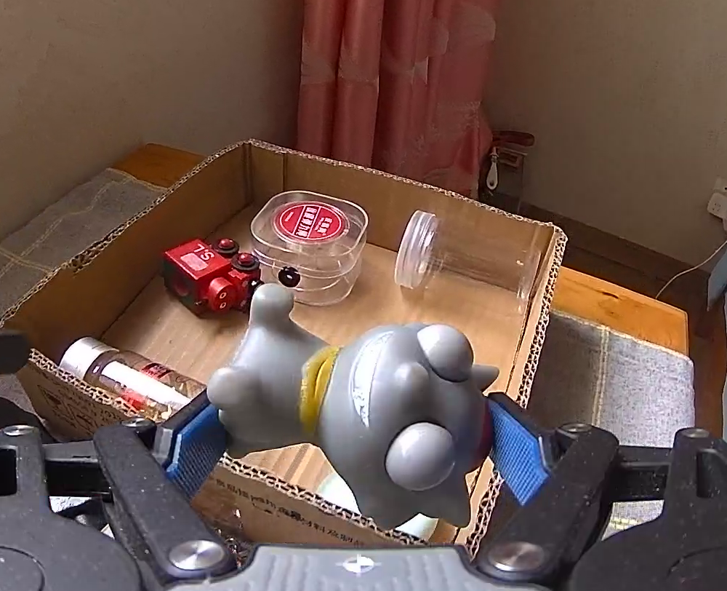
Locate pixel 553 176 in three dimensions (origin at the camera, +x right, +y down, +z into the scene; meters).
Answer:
(0.497, -0.306, 1.329)

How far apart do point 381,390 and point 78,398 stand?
0.177 meters

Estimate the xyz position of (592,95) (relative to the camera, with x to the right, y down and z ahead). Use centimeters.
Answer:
(55.5, -47.6, 116.0)

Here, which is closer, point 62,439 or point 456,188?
point 62,439

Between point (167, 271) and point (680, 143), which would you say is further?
point (680, 143)

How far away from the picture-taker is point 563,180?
52.15 inches

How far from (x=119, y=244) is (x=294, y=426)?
239 mm

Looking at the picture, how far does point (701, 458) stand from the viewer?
78 mm

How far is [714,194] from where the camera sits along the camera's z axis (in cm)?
115.0

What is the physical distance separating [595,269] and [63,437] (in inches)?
51.43

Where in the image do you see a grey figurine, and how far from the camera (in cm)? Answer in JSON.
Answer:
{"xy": [376, 399], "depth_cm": 11.1}

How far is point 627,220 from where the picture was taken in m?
1.314

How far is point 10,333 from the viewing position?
0.171 m

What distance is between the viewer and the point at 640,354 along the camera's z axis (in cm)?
36.7

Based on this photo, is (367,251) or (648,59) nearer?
(367,251)

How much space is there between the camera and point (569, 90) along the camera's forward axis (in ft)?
3.863

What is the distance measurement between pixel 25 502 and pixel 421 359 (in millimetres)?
83

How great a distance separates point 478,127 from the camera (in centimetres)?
109.4
